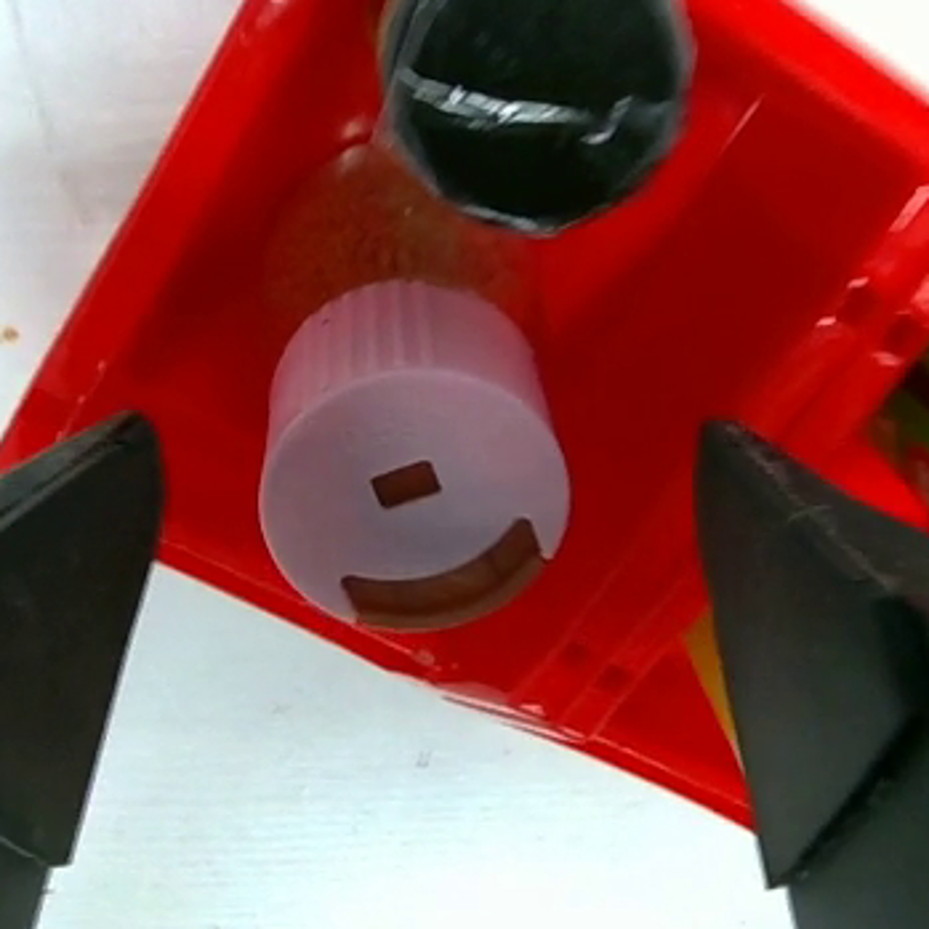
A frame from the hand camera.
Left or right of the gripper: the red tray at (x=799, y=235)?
Confirmed: right.

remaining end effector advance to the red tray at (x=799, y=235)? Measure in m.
0.061m forward.

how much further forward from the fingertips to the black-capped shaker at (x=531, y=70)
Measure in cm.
2.6cm in the pointing direction.

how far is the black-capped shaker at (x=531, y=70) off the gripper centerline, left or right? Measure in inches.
0.6in right or so.

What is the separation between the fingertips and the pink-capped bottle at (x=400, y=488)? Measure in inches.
Distance is 0.3in.

